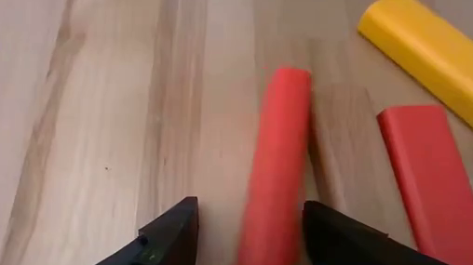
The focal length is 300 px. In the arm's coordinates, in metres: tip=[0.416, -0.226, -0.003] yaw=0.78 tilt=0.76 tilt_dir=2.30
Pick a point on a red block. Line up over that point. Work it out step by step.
Red block: pixel (275, 180)
Going straight down, the gripper lands at: (253, 217)
Error right in the image: about 0.006 m
Error up in the image: about 0.010 m
Image right, in the arm's axes = (cos(yaw), sin(yaw)) = (cos(0.78), sin(0.78)) = (0.711, 0.703)
Image up, in the arm's axes = (-sin(yaw), cos(yaw)) = (-0.703, 0.711)
Move = error right * image right + error up * image up = 0.006 * (0.711, 0.703) + 0.010 * (-0.703, 0.711) = (-0.003, 0.011) m
Target = tip + move = (0.416, -0.226) + (-0.003, 0.011) = (0.413, -0.215) m
Distance to move = sqrt((-0.003)^2 + 0.011^2) = 0.011 m
Lined up to begin with (within 0.02 m)? 0.011 < 0.02, so yes
